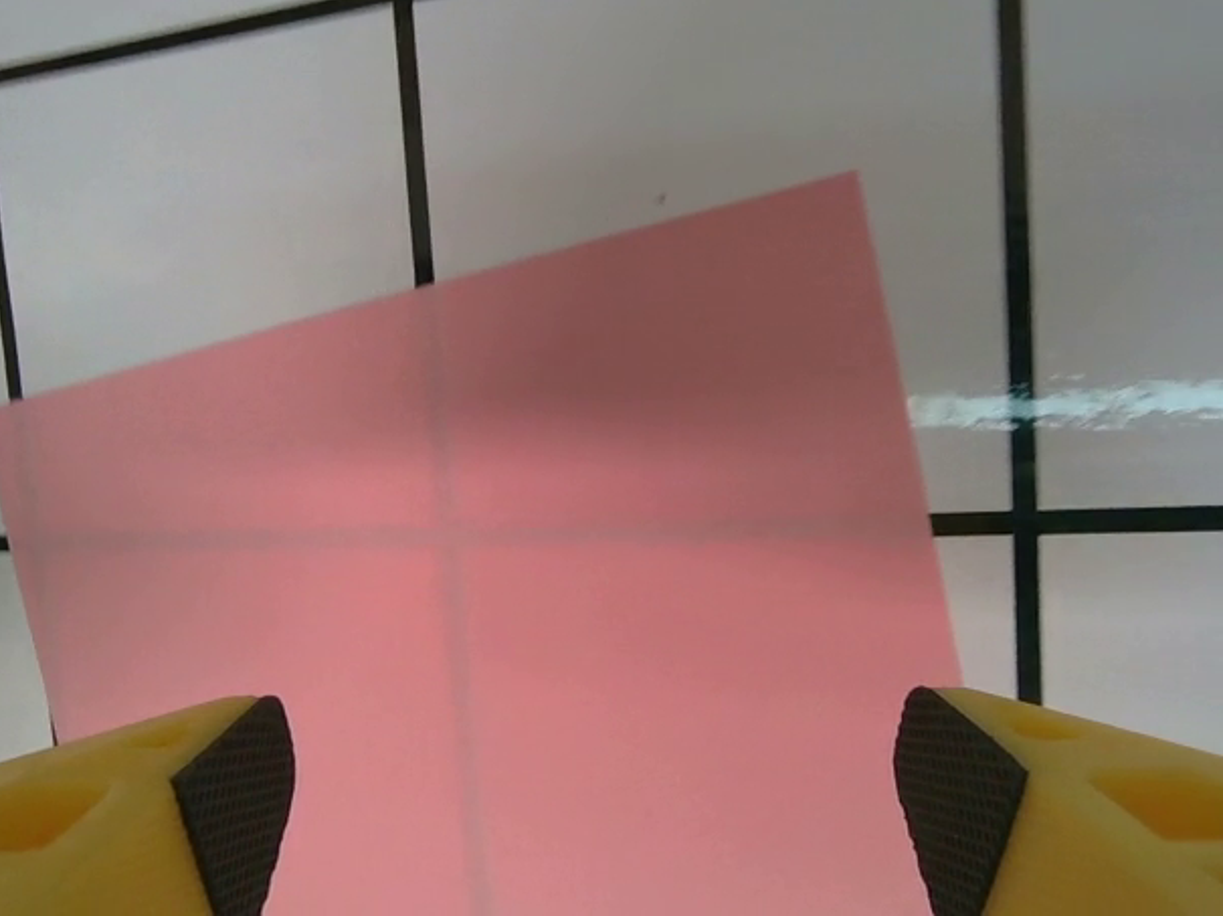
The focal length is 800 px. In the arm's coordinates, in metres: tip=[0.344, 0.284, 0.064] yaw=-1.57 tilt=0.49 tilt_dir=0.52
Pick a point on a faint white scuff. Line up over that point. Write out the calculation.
Faint white scuff: pixel (1175, 401)
Going straight down, the gripper lands at: (665, 617)
Offset right in the image ≈ 0.079 m
Offset up in the image ≈ 0.037 m
Image right, in the arm's axes = (cos(yaw), sin(yaw)) = (cos(-1.57), sin(-1.57)) = (0.001, -1.000)
Image up, in the arm's axes = (-sin(yaw), cos(yaw)) = (1.000, 0.001)
Move = offset right × image right + offset up × image up = 0.079 × (0.001, -1.000) + 0.037 × (1.000, 0.001) = (0.037, -0.079) m
Goal = tip + move = (0.344, 0.284) + (0.037, -0.079) = (0.381, 0.205) m
Distance to move = √(0.037² + (-0.079)²) = 0.087 m
Already lined up (within 0.02 m)? 0.087 ≥ 0.02, so no
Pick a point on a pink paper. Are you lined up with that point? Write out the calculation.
Pink paper: pixel (560, 536)
Going straight down, the gripper lands at: (665, 617)
Offset right in the image ≈ -0.019 m
Offset up in the image ≈ 0.015 m
Image right, in the arm's axes = (cos(yaw), sin(yaw)) = (cos(-1.57), sin(-1.57)) = (0.001, -1.000)
Image up, in the arm's axes = (-sin(yaw), cos(yaw)) = (1.000, 0.001)
Move = offset right × image right + offset up × image up = -0.019 × (0.001, -1.000) + 0.015 × (1.000, 0.001) = (0.015, 0.019) m
Goal = tip + move = (0.344, 0.284) + (0.015, 0.019) = (0.359, 0.303) m
Distance to move = √(0.015² + 0.019²) = 0.024 m
Lined up (within 0.02 m)? 0.024 ≥ 0.02, so no
